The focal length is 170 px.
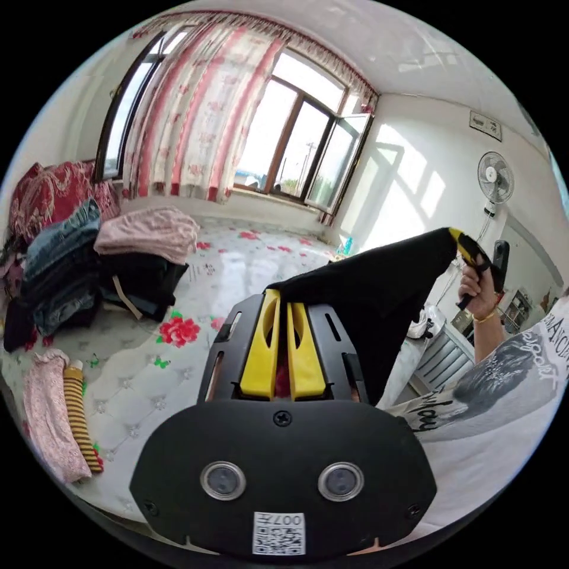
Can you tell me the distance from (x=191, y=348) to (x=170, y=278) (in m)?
0.291

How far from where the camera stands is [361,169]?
6.506ft

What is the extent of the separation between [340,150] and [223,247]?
2476 millimetres

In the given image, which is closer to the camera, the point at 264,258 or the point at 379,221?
the point at 264,258

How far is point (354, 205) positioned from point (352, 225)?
308mm

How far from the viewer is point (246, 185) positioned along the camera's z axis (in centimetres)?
191.1

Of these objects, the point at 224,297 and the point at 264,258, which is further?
the point at 264,258

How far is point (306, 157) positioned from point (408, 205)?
166.2 cm

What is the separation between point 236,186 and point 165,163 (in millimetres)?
943

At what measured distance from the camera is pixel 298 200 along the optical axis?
7.817ft

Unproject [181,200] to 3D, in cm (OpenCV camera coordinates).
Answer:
(-119.6, -102.0, 149.5)

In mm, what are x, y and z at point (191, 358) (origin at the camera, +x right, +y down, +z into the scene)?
(-325, 233, 483)

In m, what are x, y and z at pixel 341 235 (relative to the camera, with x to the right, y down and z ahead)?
(0.838, -0.853, 2.413)

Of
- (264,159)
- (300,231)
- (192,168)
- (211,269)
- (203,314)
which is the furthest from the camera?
(300,231)

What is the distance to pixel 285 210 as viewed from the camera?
7.201 ft

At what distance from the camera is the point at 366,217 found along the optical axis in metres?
2.039

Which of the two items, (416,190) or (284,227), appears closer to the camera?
(416,190)

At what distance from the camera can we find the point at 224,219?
1856 millimetres

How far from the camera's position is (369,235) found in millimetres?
2034

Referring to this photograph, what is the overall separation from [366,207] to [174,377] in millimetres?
2623

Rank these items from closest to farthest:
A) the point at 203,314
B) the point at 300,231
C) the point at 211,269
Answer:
the point at 203,314 → the point at 211,269 → the point at 300,231

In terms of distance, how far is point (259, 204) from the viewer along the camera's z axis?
1.988 m

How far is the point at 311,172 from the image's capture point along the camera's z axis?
223.4cm
